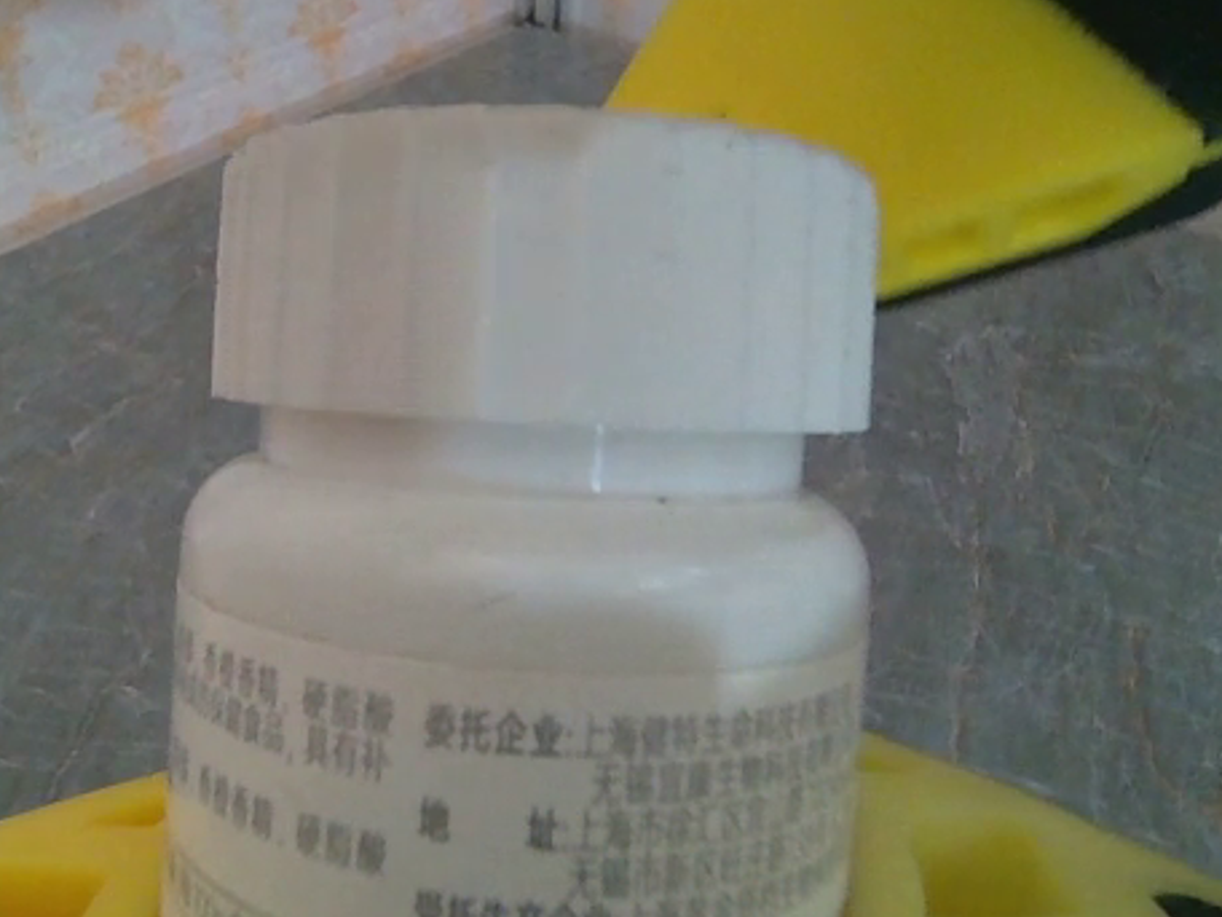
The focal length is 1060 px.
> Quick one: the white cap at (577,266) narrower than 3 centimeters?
Yes
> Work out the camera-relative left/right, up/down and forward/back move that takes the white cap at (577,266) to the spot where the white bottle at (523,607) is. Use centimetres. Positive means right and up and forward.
(-0.3, -1.6, -0.1)
